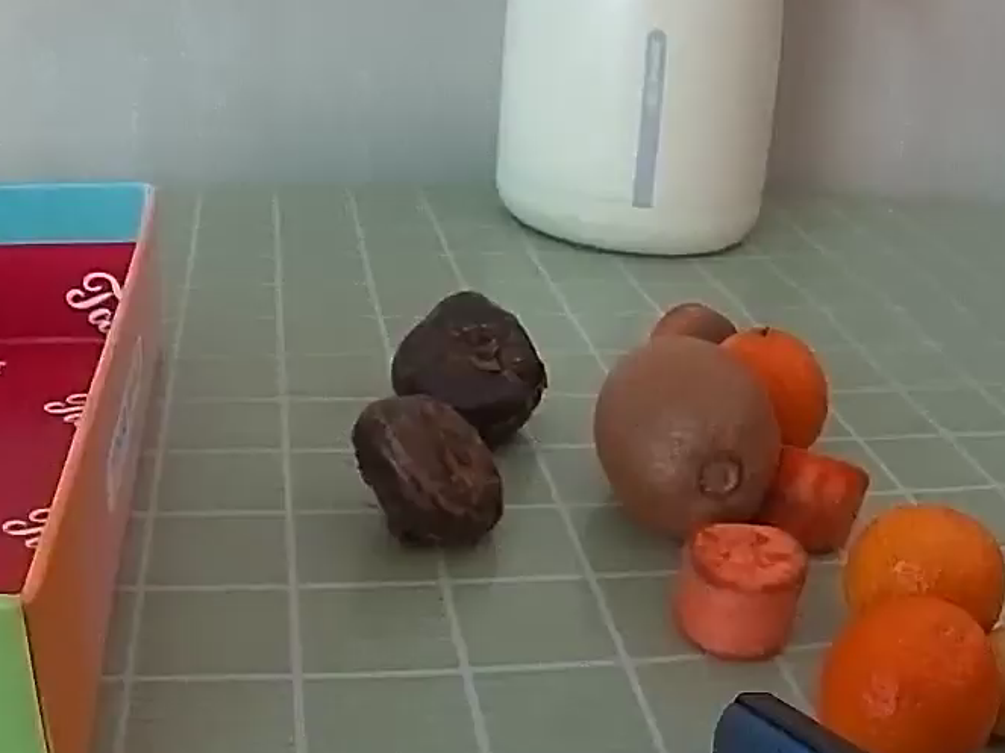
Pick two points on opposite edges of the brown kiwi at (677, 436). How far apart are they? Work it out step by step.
Real size: about 4.5 cm
Endpoints: (601, 462), (769, 406)
Apparent size = sqrt((769 - 601)^2 + (462 - 406)^2) = 177 px
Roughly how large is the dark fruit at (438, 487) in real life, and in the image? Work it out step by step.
Real size: about 4.1 cm
Endpoints: (390, 398), (469, 545)
Apparent size = sqrt((469 - 390)^2 + (545 - 398)^2) = 167 px
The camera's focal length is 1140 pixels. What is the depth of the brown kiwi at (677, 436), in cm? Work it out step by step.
Distance = focal length * real size / apparent size = 1140 * 4.5 / 177 = 29.0 cm
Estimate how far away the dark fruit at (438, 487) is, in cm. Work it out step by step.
Distance = focal length * real size / apparent size = 1140 * 4.1 / 167 = 28.0 cm
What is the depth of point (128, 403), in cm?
28.4
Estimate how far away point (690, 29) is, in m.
0.438
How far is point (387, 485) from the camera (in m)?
0.272
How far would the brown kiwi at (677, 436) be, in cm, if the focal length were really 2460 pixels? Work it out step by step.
Distance = focal length * real size / apparent size = 2460 * 4.5 / 177 = 62.5 cm
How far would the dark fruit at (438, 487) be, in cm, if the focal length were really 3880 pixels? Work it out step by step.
Distance = focal length * real size / apparent size = 3880 * 4.1 / 167 = 95.3 cm
